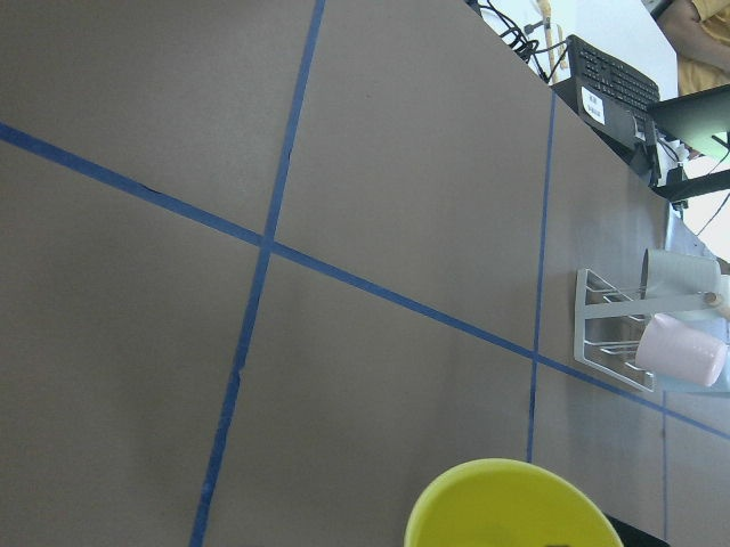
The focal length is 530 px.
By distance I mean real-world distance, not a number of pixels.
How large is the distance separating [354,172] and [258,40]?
139 millimetres

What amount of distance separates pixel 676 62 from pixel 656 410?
3.748 feet

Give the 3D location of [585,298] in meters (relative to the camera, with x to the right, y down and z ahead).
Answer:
(0.313, 0.031, 0.755)

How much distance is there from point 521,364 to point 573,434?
0.475 ft

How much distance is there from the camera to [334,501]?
440 mm

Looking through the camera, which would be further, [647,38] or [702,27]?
[702,27]

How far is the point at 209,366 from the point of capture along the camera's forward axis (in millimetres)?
383

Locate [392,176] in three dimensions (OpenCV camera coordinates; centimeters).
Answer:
(2.7, -10.1, 53.2)

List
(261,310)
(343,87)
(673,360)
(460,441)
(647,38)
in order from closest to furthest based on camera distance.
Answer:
(261,310) → (343,87) → (460,441) → (673,360) → (647,38)

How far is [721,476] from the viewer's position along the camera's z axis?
105.0cm

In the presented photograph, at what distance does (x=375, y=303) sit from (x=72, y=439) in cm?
26.7

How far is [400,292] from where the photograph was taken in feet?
1.708

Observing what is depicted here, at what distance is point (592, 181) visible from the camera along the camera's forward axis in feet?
2.729

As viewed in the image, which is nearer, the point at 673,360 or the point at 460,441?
the point at 460,441

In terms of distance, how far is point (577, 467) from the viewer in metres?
0.699

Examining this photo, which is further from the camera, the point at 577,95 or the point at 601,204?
the point at 577,95

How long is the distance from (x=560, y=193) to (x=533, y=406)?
12.11 inches

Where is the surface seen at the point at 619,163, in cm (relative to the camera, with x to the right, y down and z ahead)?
(43.7, -19.5, 91.1)

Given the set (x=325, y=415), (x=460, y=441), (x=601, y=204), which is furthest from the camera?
(x=601, y=204)

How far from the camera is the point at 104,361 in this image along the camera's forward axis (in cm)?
33.7

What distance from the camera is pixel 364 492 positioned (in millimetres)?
461

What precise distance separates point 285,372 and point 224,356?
0.055 meters

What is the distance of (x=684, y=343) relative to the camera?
641 millimetres
